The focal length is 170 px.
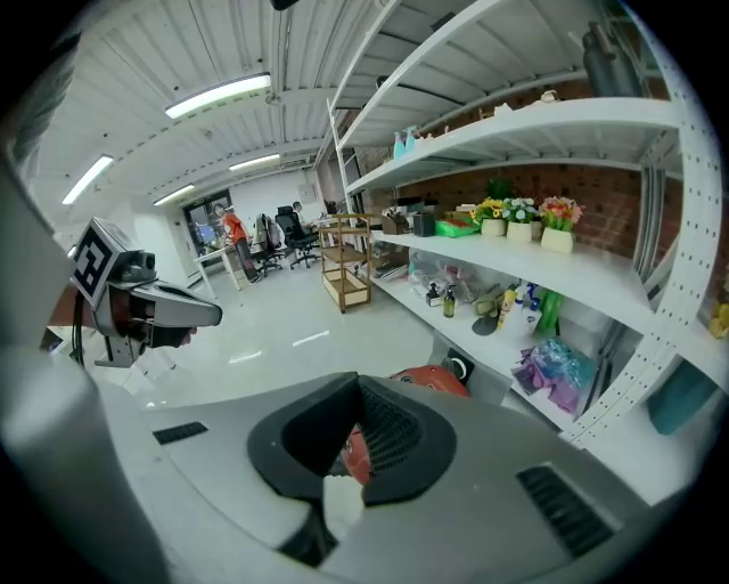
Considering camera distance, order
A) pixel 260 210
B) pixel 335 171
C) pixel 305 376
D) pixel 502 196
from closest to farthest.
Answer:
1. pixel 502 196
2. pixel 305 376
3. pixel 335 171
4. pixel 260 210

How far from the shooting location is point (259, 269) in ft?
10.525

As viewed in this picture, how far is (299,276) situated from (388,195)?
1745 mm

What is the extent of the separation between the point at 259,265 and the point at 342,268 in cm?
324.5

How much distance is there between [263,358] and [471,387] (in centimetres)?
124.1

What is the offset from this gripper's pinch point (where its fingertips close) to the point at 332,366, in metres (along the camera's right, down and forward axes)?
(-0.170, 0.400, 0.861)

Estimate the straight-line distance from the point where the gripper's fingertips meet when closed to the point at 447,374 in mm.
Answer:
329

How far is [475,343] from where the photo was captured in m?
0.686

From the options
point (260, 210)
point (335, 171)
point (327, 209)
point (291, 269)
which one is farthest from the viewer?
point (260, 210)

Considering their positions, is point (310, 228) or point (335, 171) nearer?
point (335, 171)

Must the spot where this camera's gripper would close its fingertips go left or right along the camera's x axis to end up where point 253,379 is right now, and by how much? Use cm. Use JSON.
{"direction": "left", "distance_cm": 68.7}

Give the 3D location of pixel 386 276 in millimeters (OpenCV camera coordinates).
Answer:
(201, -110, 1401)

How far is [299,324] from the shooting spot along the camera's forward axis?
4.680 ft

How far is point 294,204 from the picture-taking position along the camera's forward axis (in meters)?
3.697

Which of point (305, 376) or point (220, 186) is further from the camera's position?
point (220, 186)

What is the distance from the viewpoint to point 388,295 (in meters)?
1.580

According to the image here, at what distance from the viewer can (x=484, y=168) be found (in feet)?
2.797

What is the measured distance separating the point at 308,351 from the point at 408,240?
3.104 feet

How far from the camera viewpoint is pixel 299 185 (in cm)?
464.8

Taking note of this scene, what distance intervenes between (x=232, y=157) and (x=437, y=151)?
4.819m

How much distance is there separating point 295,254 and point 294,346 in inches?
107.55

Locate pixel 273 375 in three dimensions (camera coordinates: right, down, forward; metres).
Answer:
(-0.547, 0.533, 0.947)

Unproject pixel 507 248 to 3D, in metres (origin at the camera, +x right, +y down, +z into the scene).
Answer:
(0.539, -0.156, 0.524)

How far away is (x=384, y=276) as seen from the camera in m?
1.408

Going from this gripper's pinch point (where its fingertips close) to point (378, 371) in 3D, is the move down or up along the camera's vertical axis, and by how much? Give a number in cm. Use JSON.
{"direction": "down", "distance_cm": 38.6}

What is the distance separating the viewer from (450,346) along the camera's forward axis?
44.2cm

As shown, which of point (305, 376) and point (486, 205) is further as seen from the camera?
point (305, 376)
